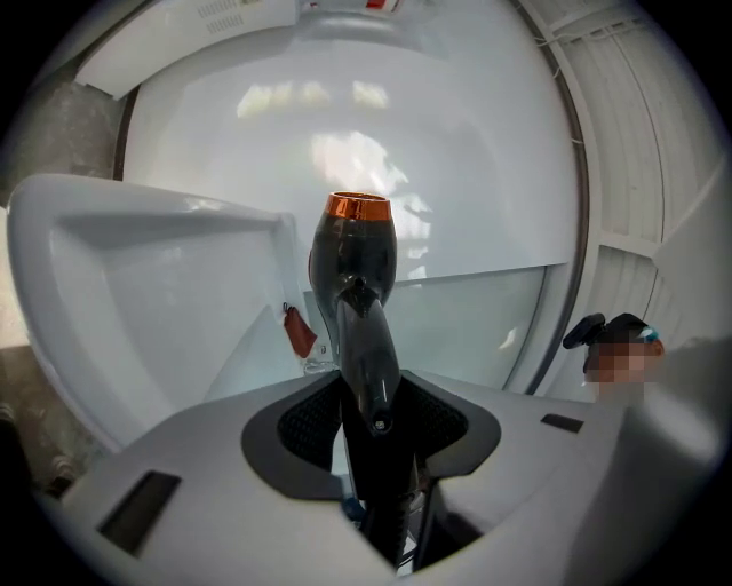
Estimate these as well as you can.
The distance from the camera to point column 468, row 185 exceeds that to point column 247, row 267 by 26 centimeters.
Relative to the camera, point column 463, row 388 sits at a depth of 8 centimeters.
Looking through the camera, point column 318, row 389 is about 8 centimeters away.
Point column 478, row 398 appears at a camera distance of 7 centimeters.
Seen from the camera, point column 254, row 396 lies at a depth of 7 centimeters.
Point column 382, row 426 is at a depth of 8 centimeters.
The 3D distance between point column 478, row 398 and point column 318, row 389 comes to 8 centimeters.
